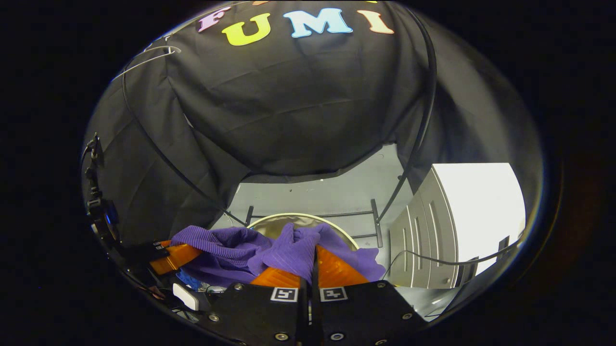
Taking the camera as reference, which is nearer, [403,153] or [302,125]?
[302,125]

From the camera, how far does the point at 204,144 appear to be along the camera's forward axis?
828 mm

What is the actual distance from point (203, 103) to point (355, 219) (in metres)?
1.22

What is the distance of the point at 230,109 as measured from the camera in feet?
2.41

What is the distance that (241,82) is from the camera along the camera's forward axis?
641 millimetres

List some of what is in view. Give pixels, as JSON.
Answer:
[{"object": "purple garment", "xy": [240, 252]}, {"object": "hamper", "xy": [269, 221]}, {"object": "white cabinet", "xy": [462, 220]}]

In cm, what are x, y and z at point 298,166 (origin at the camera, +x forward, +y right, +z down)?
(100.9, -7.2, -7.3)

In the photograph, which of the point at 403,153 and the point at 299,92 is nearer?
the point at 299,92

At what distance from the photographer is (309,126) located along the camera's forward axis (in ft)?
2.72

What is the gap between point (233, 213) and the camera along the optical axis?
3.195ft

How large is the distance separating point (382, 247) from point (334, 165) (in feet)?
2.15

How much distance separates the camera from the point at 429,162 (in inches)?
31.49

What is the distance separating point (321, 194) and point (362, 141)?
474 mm

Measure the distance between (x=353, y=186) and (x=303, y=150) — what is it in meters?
0.41

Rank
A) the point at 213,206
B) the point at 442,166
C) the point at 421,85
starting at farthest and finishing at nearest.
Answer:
the point at 213,206
the point at 421,85
the point at 442,166

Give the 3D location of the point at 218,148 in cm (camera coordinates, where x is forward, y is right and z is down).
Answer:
(87.4, -59.6, -21.3)

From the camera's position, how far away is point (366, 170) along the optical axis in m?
1.03

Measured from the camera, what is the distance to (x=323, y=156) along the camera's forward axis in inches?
38.05
